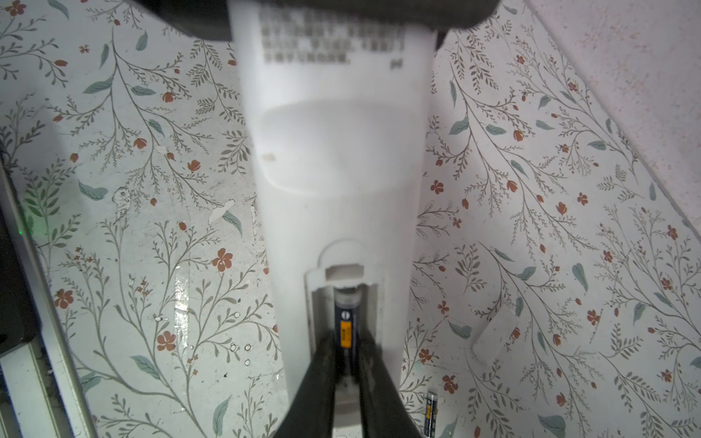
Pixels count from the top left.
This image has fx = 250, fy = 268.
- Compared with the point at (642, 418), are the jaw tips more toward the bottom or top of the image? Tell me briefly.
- The jaw tips are nearer the top of the image than the point at (642, 418).
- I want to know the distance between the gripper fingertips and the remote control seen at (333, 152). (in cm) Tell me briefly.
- 7.3 cm away.
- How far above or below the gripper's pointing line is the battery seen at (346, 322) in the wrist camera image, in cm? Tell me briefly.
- I'd say 1.8 cm up.
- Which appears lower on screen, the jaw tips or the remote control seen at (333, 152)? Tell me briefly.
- The jaw tips are lower in the shot.
